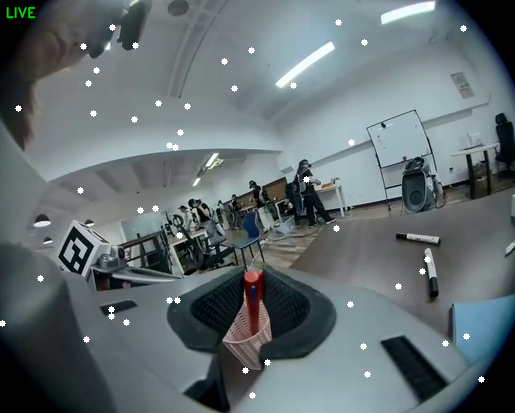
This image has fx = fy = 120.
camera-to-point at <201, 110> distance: 2.05 m
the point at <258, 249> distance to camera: 2.53 m
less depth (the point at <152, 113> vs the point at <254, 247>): the point at <152, 113>
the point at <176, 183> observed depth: 5.46 m
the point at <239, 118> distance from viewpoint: 2.67 m
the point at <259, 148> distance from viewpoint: 2.93 m
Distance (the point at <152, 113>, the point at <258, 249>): 3.25 m
